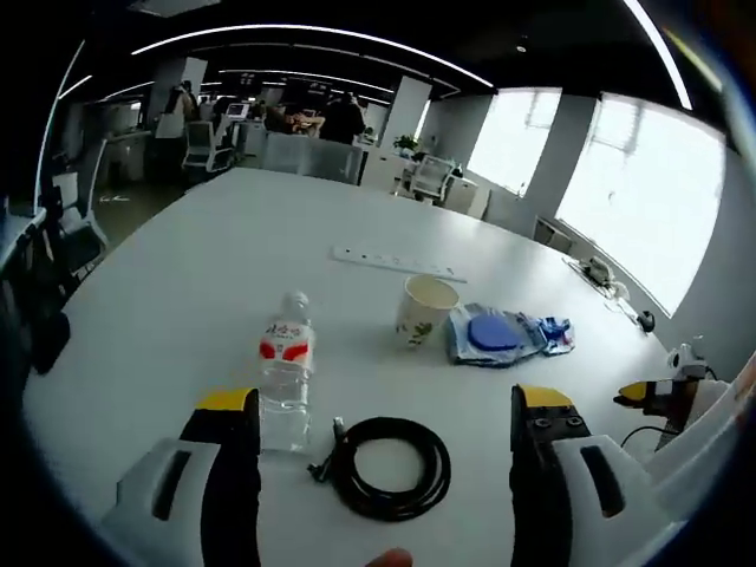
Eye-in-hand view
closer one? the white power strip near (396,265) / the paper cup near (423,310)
the paper cup

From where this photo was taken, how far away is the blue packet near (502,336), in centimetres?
37.7 centimetres

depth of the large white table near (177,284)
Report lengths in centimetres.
26.8 centimetres

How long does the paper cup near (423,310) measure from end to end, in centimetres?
8.9 centimetres

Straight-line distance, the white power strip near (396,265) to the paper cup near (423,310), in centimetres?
23.0 centimetres

